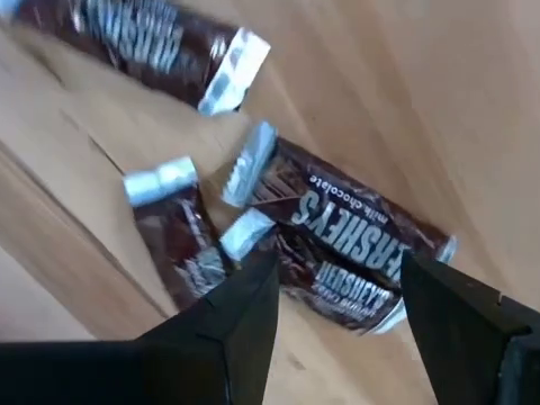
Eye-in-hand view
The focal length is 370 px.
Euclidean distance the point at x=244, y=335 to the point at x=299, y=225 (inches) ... 2.7
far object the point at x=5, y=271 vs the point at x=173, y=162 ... point at x=5, y=271
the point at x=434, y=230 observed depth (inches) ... 5.2
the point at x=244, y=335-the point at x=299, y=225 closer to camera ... point at x=244, y=335
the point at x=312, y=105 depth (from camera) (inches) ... 5.0
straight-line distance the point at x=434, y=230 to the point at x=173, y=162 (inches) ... 4.1
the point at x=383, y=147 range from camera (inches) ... 5.0
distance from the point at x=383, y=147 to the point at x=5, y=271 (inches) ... 7.2
